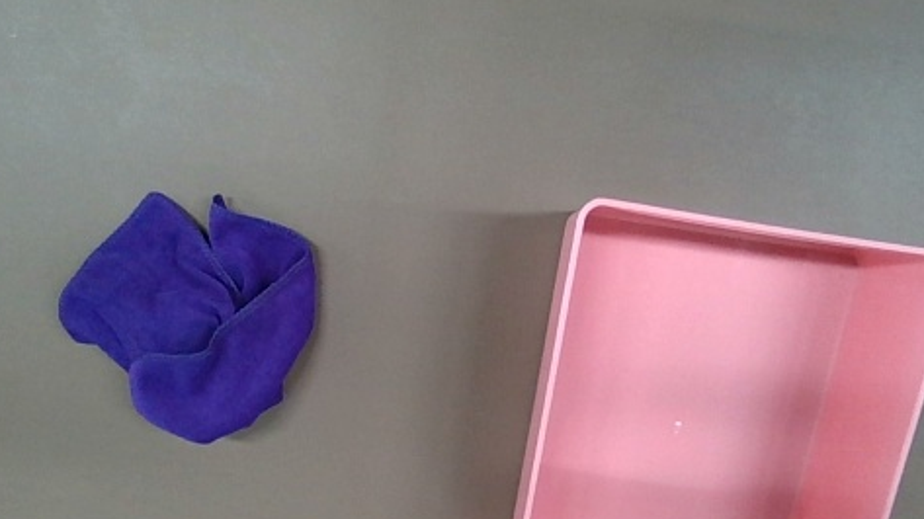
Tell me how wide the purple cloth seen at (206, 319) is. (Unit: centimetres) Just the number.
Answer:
17
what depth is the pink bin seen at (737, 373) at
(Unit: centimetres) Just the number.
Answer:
58
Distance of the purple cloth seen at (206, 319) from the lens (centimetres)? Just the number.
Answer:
54
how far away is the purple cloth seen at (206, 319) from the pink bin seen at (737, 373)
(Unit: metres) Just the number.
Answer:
0.40
